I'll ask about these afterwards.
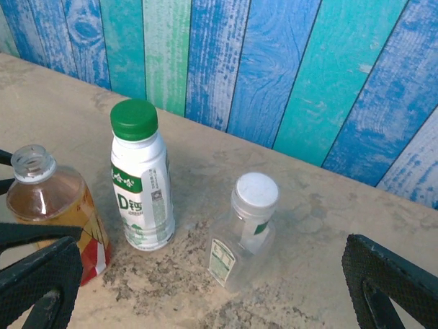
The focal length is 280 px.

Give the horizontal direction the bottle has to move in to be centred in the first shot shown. right
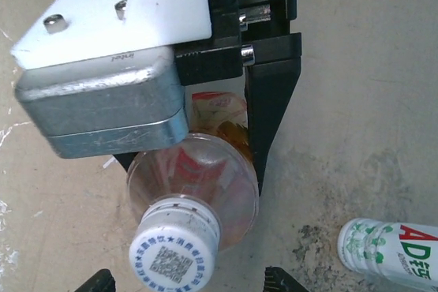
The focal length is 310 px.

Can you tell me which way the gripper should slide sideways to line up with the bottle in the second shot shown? right
